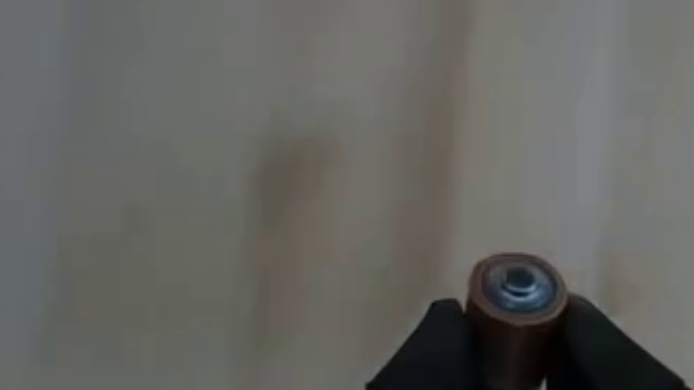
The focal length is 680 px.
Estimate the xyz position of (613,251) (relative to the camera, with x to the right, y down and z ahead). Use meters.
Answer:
(0.074, 0.016, 0.181)

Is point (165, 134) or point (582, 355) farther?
point (165, 134)

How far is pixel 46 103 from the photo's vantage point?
0.167 m

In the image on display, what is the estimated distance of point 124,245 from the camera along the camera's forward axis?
0.553 feet

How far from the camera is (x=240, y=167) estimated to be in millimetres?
171

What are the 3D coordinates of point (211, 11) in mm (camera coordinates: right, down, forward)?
(-32, -44, 170)

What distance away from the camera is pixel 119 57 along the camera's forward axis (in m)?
0.168

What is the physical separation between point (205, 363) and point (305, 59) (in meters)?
0.079

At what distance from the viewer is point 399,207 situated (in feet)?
0.574

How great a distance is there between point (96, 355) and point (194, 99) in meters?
0.066

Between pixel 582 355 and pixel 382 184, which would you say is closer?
pixel 582 355

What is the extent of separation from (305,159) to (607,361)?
108mm

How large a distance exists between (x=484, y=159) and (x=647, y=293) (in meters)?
0.061

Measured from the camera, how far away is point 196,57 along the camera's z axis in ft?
0.557

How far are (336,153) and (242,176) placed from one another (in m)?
0.024

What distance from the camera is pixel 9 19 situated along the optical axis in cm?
16.6

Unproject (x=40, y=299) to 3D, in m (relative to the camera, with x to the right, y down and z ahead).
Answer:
(-0.071, 0.025, 0.167)

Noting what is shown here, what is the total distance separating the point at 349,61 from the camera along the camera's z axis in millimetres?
173

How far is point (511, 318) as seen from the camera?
0.096 m

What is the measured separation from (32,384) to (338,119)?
0.314ft
